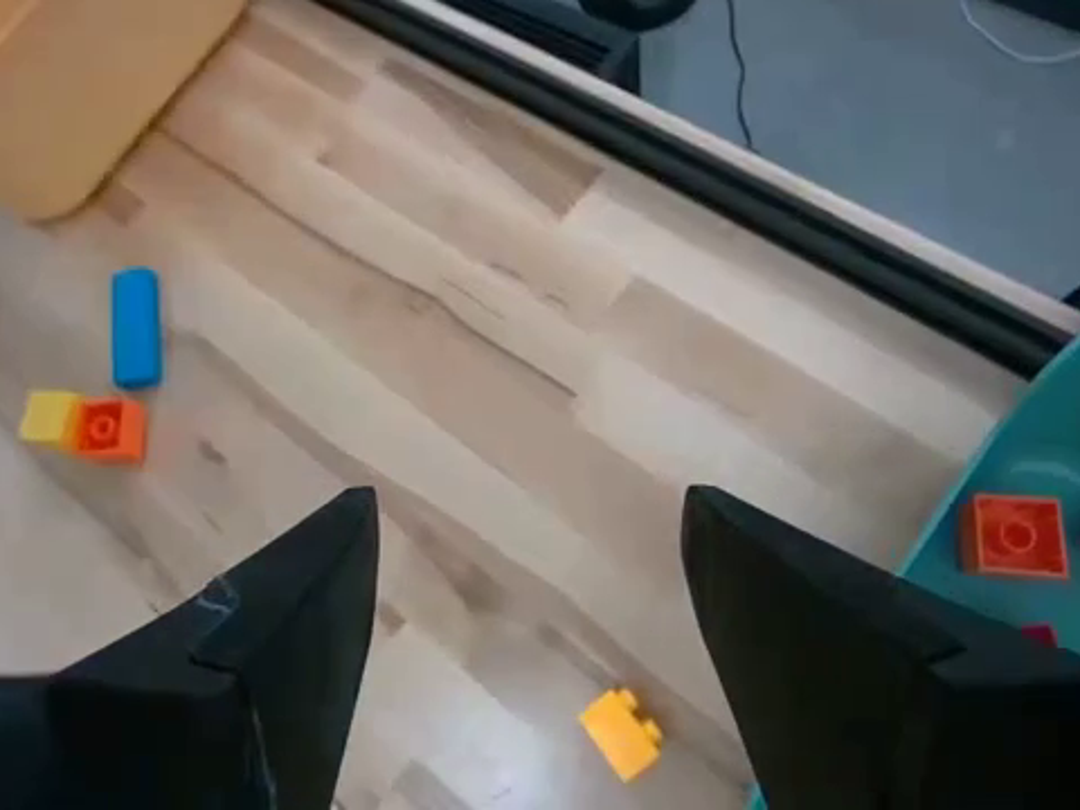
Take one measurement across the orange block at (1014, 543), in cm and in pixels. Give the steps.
Real size ~ 3.3 cm
Edges: (1014, 496), (1014, 574)
Size in the image = 574 - 496 = 78 px
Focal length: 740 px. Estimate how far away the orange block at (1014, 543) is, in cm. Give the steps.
Depth = focal length * real size / size in the image = 740 * 3.3 / 78 = 31.3 cm
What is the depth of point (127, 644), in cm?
6.3
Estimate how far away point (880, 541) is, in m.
0.335
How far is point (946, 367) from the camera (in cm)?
35.2
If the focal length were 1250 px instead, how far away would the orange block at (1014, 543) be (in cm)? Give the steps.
Depth = focal length * real size / size in the image = 1250 * 3.3 / 78 = 52.9 cm
